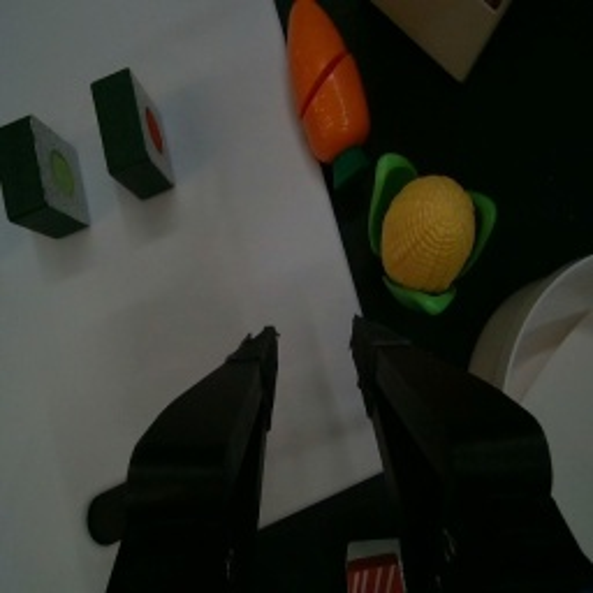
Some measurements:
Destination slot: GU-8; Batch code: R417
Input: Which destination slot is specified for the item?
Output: Slot GU-8
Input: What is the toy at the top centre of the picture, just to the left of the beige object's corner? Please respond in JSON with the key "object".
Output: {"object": "toy carrot"}
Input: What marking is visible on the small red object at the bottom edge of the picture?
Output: It is marked with light-coloured stripes on a red background.
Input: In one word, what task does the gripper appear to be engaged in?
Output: Sorting
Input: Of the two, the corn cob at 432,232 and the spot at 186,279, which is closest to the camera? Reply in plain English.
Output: Comparing how far the corn cob at 432,232 and the spot at 186,279 are from the camera, the nearer is the corn cob.
